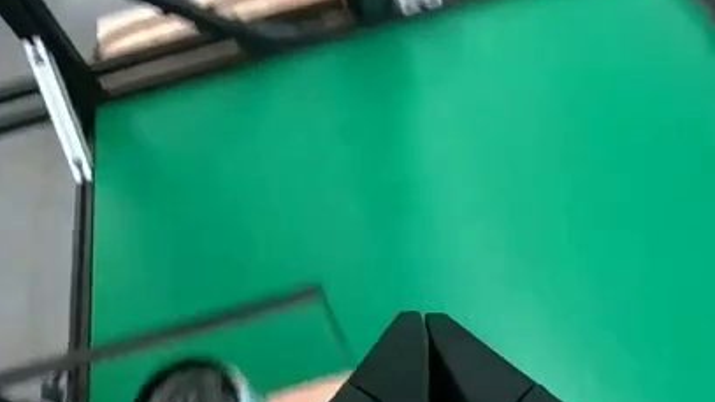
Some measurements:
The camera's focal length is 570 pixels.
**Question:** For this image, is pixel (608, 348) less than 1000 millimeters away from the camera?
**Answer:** yes

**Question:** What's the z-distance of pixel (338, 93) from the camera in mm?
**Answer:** Close to 670 millimeters.

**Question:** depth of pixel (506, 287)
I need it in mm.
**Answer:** 493 millimeters, roughly.

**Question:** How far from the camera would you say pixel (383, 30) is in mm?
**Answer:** Close to 729 millimeters.

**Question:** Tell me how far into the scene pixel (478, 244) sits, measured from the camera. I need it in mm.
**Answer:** About 522 millimeters from the camera.

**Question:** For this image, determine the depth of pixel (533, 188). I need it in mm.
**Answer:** Around 551 millimeters.

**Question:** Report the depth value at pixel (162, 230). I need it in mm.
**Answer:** 581 millimeters from the camera.

